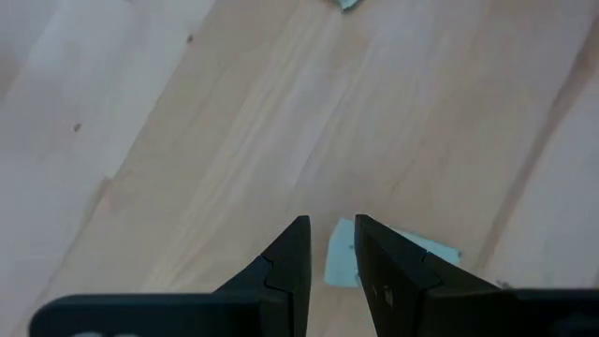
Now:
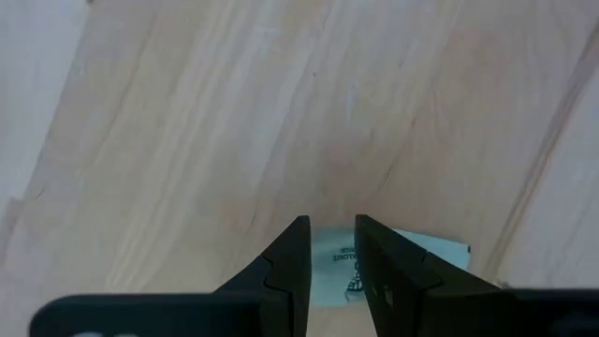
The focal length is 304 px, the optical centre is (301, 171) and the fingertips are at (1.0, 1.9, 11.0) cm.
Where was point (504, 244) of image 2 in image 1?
[489, 252]
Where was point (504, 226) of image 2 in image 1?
[489, 236]
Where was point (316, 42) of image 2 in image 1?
[351, 79]
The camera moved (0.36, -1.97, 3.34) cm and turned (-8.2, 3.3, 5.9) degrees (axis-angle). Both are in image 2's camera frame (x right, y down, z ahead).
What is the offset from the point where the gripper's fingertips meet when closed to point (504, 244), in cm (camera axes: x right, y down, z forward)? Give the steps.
Same point in image 1: (489, 252)
Lens distortion: small
Without the rotation = (489, 252) rotated by (8.2, -3.3, -5.9) degrees = (466, 187)
Parallax in y = 187 - 244 = -57 px
Pixels from centre = 187 - 171 = 16 px
Depth = (focal length · move down - pixels from centre · move ahead) / parallax = (304 · (-1.97) - 16 · 3.34) / (-57) = (-598.88 - 53.44) / (-57) = -652.32 / (-57) = 11.4 cm
Right of the camera = (x - centre x) · depth / focal length = (504 - 301) · 11.4 / 304 = 7.6 cm
Down from the camera = (y - centre y) · depth / focal length = (244 - 171) · 11.4 / 304 = 2.7 cm
Offset = (right, down, depth) - fingertips = (7.6, 2.7, 11.4) - (1.0, 1.9, 11.0) = (6.6, 0.8, 0.4) cm
Between the fingers? no
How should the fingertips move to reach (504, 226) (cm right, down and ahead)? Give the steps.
Same point in image 1: (489, 236)
Lens distortion: small
Without the rotation = (489, 236) rotated by (8.2, -3.3, -5.9) degrees = (466, 173)
Parallax in y = 173 - 226 = -53 px
Pixels from centre = 173 - 171 = 2 px
Depth = (focal length · move down - pixels from centre · move ahead) / parallax = (304 · (-1.97) - 2 · 3.34) / (-53) = (-598.88 - 6.68) / (-53) = -605.56 / (-53) = 11.4 cm
Right of the camera = (x - centre x) · depth / focal length = (504 - 301) · 11.4 / 304 = 7.6 cm
Down from the camera = (y - centre y) · depth / focal length = (226 - 171) · 11.4 / 304 = 2.1 cm
Offset = (right, down, depth) - fingertips = (7.6, 2.1, 11.4) - (1.0, 1.9, 11.0) = (6.6, 0.2, 0.4) cm
Between the fingers? no
